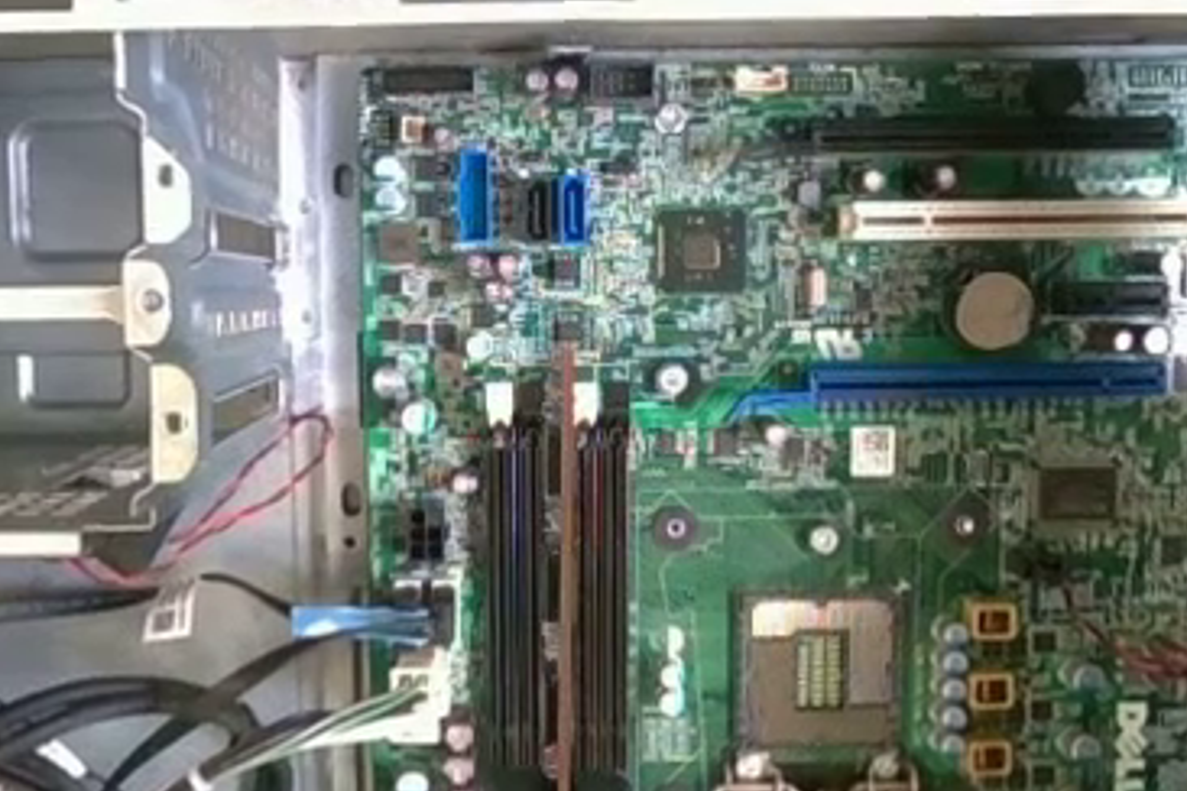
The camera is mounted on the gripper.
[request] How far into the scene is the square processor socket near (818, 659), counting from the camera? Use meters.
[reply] From where the picture was taken, the square processor socket near (818, 659) is about 0.338 meters away.
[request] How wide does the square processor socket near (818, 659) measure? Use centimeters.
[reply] Side to side, the width of the square processor socket near (818, 659) is about 4.1 centimeters.
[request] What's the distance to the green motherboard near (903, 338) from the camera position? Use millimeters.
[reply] Measured from the camera, the green motherboard near (903, 338) is 331 millimeters away.
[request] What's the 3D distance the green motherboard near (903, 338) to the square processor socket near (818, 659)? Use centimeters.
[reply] The green motherboard near (903, 338) and the square processor socket near (818, 659) are 8.7 centimeters apart.
